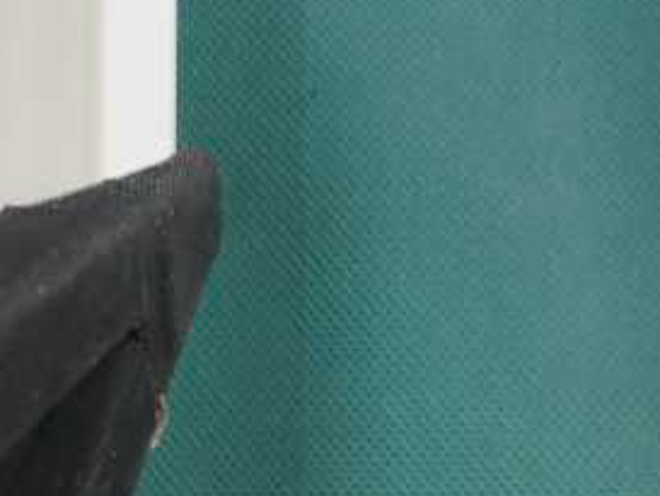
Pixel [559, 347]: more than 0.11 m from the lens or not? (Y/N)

Y

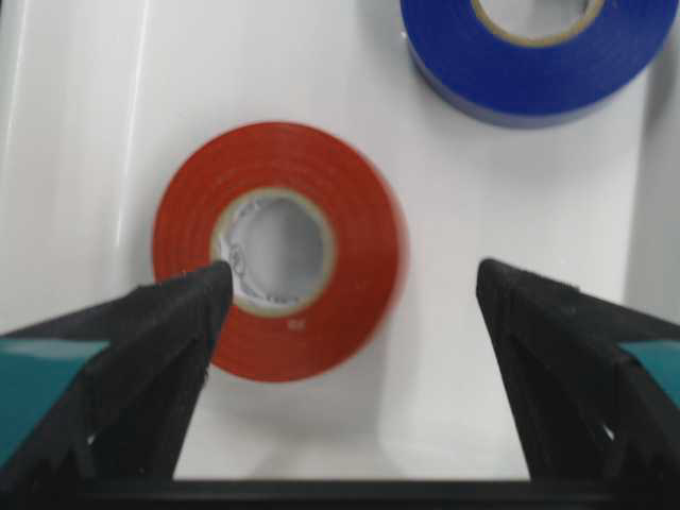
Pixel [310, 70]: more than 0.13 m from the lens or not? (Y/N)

Y

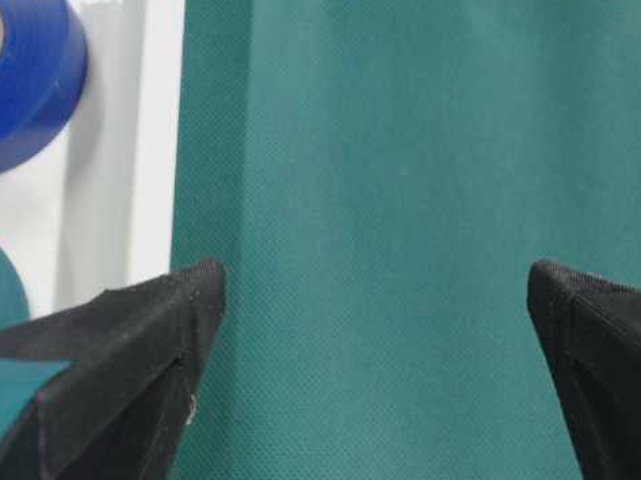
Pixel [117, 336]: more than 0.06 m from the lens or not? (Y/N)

Y

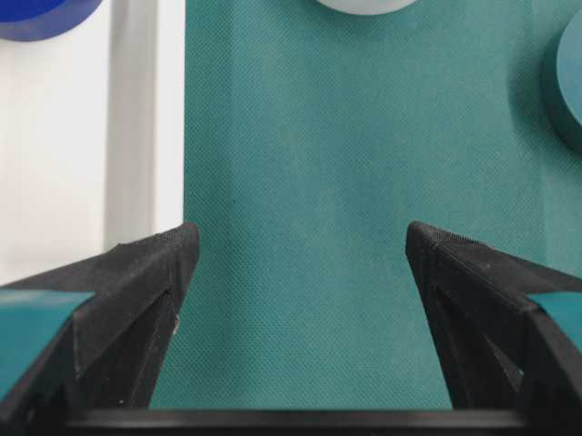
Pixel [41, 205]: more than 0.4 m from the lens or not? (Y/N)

N

